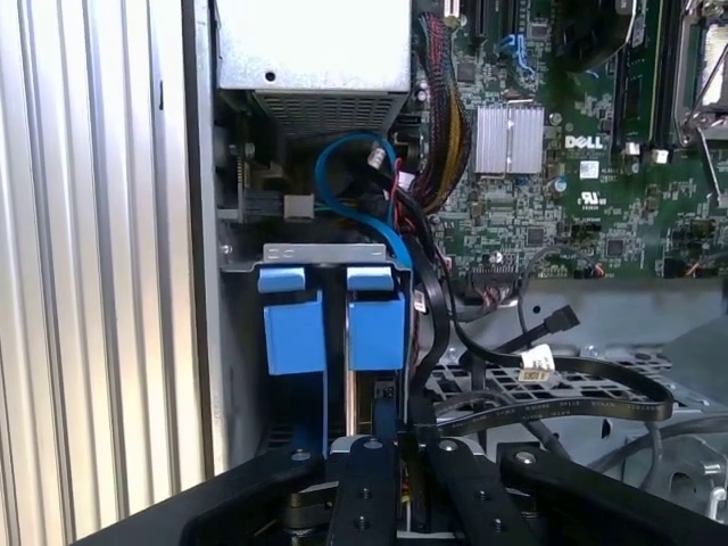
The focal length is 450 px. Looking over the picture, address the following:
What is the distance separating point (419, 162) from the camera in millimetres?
276

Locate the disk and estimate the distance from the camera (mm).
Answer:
(375,328), 167 mm

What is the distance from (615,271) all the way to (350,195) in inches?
7.94

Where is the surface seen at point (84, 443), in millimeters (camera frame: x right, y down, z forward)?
(-205, 121, 325)

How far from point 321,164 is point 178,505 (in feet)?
0.54

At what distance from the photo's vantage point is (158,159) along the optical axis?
0.30 m

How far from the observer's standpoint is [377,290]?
0.17 m

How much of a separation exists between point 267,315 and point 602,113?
26.3cm

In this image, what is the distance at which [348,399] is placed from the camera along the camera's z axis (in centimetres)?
17.7

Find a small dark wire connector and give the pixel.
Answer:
(385, 393)

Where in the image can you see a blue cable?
(321,176)

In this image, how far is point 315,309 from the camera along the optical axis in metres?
0.17

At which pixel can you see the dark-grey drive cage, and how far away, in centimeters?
(324, 253), 16.1 centimeters

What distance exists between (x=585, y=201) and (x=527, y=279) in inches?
2.54

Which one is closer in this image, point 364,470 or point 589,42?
point 364,470

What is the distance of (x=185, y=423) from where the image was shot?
0.33m

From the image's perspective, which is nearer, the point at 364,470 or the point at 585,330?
the point at 364,470

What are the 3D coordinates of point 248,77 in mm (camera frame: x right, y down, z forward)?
(-37, -64, 143)

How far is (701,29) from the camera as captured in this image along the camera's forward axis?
290 millimetres

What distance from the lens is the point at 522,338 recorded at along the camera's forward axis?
0.29 meters

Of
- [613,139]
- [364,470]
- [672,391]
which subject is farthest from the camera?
[613,139]
